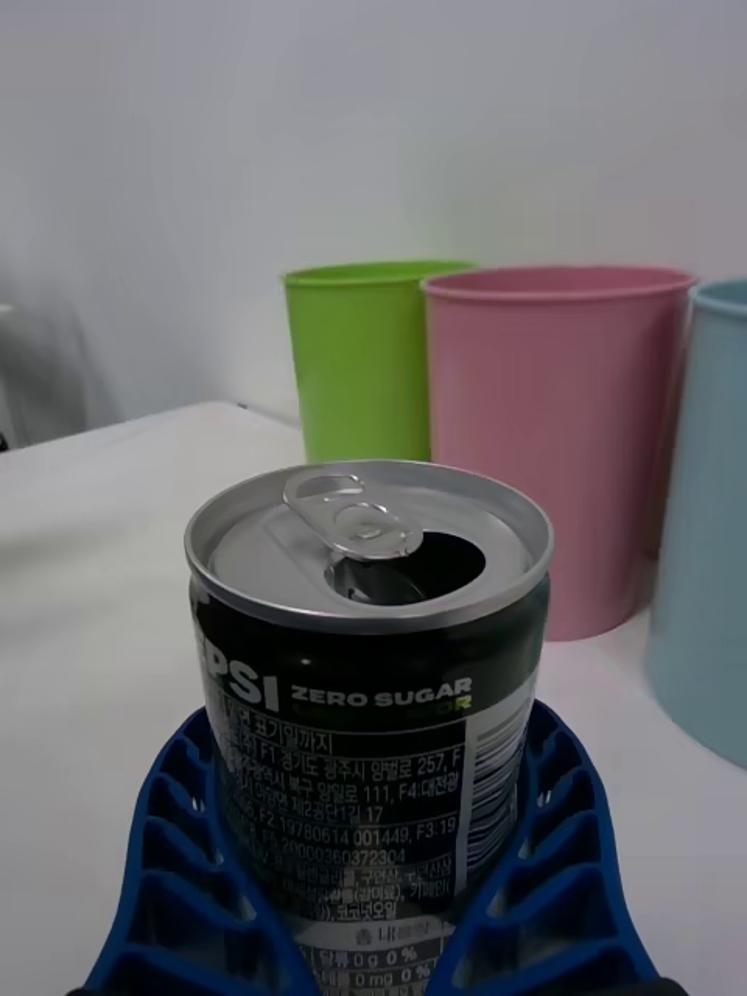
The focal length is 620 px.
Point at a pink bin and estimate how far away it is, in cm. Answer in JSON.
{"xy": [575, 392], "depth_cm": 32.8}
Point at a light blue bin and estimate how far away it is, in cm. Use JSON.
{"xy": [699, 627], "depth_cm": 30.7}
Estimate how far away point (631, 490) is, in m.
0.361
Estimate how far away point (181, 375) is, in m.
1.065
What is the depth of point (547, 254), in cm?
47.2
